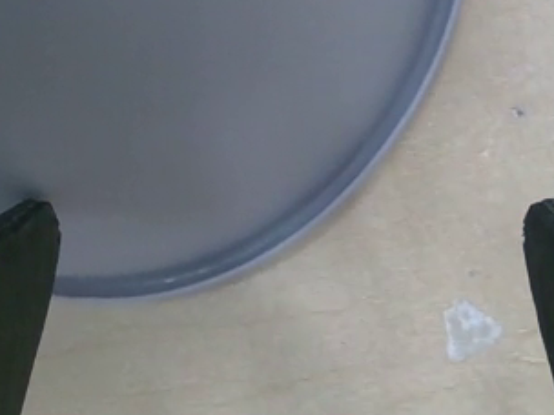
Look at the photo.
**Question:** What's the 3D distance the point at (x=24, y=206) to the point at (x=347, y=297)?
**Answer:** Somewhere around 12.7 cm.

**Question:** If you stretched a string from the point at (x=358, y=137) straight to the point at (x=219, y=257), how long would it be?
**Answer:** About 5.9 cm.

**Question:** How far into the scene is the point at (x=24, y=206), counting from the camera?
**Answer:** I'd estimate 14.0 cm.

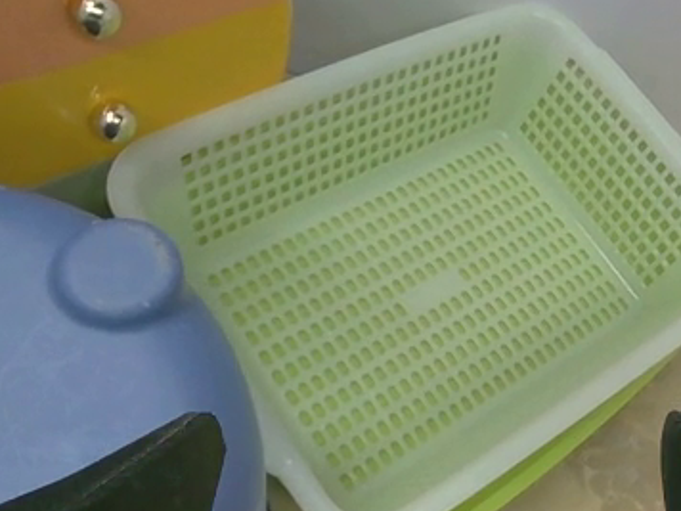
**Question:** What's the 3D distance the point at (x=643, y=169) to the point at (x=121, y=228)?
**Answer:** Somewhere around 41.2 cm.

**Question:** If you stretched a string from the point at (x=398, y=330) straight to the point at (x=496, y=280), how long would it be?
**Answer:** About 8.6 cm.

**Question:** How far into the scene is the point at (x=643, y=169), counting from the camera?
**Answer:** I'd estimate 56.5 cm.

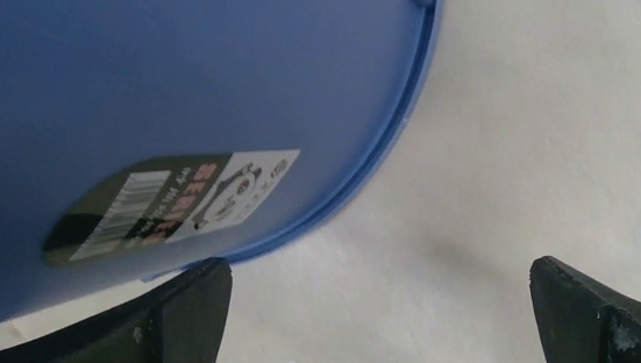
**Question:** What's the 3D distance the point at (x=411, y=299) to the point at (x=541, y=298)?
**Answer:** Somewhere around 8.0 cm.

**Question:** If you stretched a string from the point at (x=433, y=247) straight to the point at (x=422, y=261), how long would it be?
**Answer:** About 0.7 cm.

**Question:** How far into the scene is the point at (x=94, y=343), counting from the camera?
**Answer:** I'd estimate 8.6 cm.

